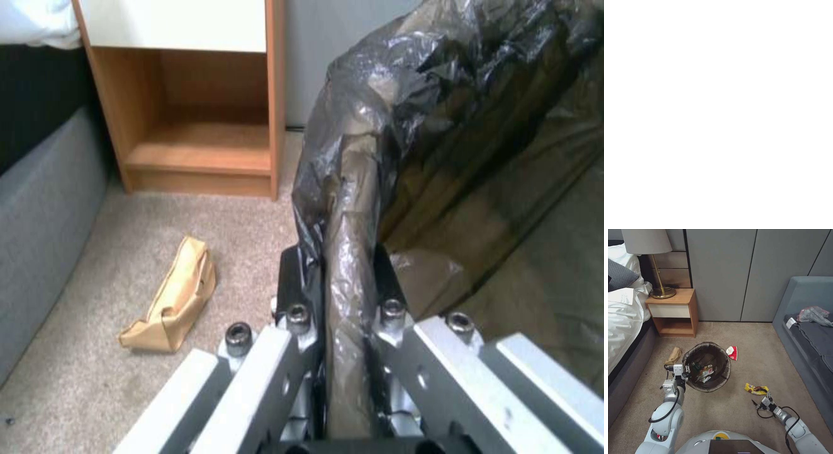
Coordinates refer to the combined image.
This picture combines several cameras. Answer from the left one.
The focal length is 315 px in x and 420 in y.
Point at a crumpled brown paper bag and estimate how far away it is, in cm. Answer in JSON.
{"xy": [174, 297], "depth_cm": 52.4}
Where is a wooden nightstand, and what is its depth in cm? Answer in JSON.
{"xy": [188, 126], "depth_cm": 88.6}
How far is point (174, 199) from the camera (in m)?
0.780
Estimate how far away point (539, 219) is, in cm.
19.8
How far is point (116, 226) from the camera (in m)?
0.700
